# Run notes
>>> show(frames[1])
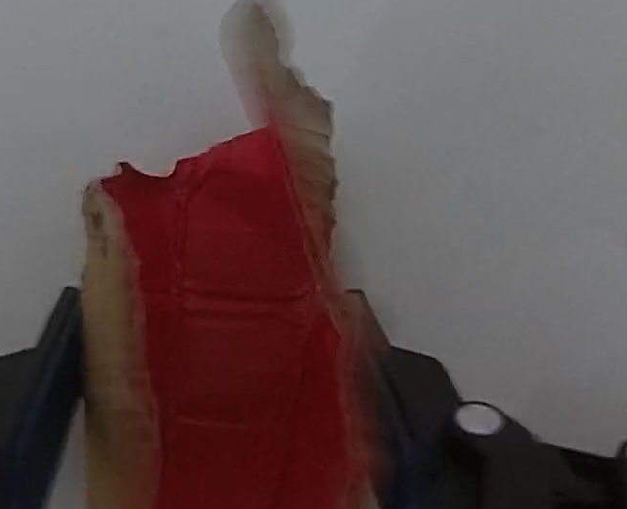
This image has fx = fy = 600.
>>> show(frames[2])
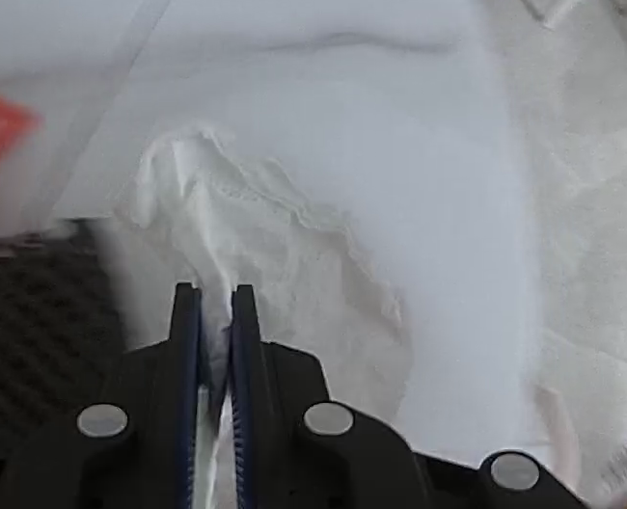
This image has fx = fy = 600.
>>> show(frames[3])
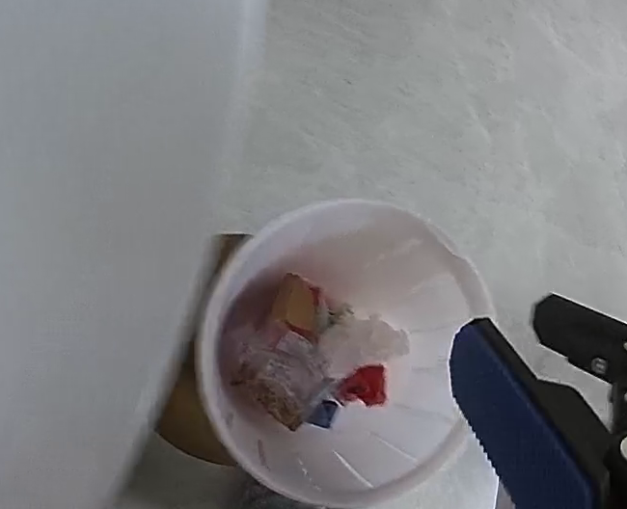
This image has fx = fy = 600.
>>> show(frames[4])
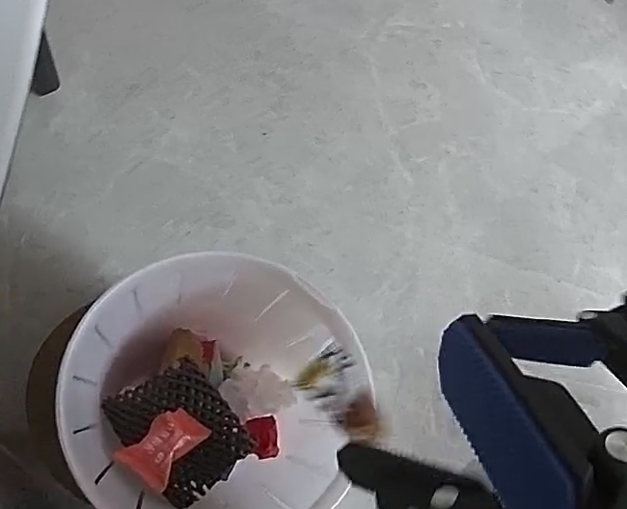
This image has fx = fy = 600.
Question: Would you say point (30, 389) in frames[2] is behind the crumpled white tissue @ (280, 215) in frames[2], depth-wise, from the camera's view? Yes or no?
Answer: yes

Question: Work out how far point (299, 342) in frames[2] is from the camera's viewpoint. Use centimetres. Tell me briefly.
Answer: It's roughly 13.4 cm from the lens.

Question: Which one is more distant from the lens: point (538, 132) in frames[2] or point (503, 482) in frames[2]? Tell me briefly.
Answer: Point (538, 132) in frames[2].

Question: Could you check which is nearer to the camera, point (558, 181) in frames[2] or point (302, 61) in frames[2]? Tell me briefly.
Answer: That's point (302, 61) in frames[2].

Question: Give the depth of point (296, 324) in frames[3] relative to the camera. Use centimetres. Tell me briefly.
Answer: It's about 62.7 cm away.

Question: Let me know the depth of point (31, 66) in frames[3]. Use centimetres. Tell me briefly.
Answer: It's 21.8 cm away.

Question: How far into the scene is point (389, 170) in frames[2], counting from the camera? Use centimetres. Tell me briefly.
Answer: Depth: 28.2 cm.

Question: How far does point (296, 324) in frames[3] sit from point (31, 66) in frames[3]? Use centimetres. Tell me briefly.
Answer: roughly 44.8 cm

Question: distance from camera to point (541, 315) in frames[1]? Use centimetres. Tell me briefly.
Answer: Its depth is about 14.1 cm.

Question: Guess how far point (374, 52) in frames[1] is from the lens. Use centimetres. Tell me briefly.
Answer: About 14.5 cm from the camera.

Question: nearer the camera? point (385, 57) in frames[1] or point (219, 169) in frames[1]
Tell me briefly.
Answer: Going with point (219, 169) in frames[1].

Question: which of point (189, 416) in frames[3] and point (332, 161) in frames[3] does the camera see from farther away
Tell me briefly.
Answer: I think point (332, 161) in frames[3].

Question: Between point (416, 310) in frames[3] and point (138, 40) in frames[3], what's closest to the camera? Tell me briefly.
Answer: Pretty sure it's point (138, 40) in frames[3].

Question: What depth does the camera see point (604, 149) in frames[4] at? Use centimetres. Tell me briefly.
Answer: Roughly 136.4 cm.

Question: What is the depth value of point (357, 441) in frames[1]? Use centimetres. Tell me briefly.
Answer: Roughly 9.5 cm.

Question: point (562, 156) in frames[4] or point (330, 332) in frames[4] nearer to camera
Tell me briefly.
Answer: Closer: point (330, 332) in frames[4]

